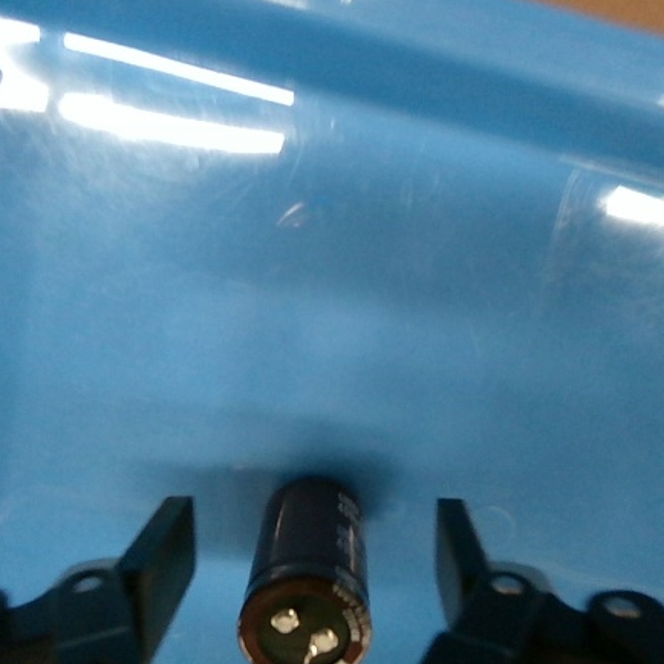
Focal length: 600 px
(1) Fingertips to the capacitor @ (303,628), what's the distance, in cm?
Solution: 3.3
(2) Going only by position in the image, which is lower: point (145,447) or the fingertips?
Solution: the fingertips
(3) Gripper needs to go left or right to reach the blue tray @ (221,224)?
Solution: left
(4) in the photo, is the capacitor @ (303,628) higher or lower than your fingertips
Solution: lower
